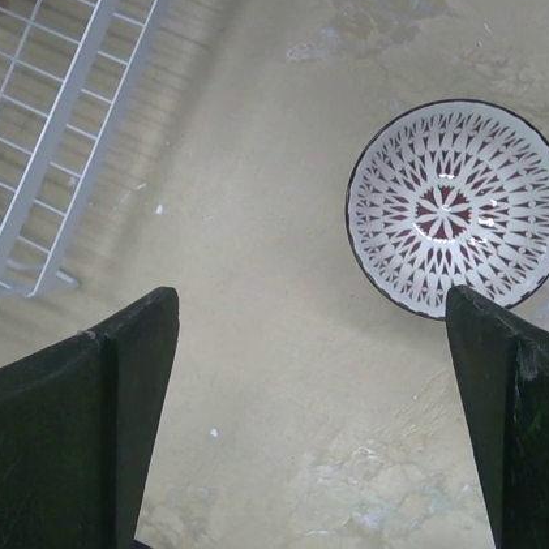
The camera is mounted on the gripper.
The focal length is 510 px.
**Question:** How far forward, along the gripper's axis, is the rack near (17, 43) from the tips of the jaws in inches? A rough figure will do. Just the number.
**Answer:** 11

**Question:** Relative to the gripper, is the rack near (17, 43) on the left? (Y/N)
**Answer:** Y

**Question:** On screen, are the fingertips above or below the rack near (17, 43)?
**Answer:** below

